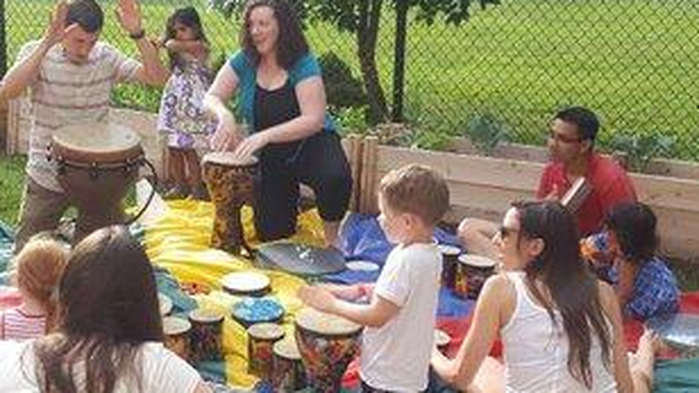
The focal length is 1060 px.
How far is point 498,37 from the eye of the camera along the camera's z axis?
1581 centimetres

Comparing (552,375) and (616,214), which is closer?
(552,375)

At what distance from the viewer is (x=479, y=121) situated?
22.4ft

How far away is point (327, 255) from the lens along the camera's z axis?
5820 millimetres

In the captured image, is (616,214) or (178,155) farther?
(178,155)

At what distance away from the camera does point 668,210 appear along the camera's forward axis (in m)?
6.08

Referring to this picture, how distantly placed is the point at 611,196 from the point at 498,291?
6.51ft

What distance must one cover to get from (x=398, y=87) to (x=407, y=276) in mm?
3975

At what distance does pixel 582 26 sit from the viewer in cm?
1706

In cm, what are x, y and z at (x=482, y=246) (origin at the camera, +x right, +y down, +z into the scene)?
(68, 26, 553)

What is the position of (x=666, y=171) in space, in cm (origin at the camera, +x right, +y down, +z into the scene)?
(189, -15, 649)

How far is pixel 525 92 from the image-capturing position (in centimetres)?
1143

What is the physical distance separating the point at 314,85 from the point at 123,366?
12.1 feet

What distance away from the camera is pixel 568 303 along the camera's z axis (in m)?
3.55

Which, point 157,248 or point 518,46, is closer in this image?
point 157,248

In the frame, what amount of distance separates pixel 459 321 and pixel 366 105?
10.9ft

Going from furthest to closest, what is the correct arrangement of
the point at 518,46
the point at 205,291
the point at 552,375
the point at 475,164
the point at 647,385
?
the point at 518,46, the point at 475,164, the point at 205,291, the point at 647,385, the point at 552,375

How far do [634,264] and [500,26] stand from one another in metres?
12.3

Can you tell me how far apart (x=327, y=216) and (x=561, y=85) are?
6657mm

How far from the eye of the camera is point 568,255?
357 cm

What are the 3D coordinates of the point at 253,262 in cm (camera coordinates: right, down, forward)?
(-53, 36, 579)

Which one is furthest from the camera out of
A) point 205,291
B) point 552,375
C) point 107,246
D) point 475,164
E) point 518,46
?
point 518,46

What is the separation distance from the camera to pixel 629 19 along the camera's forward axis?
17.8 m
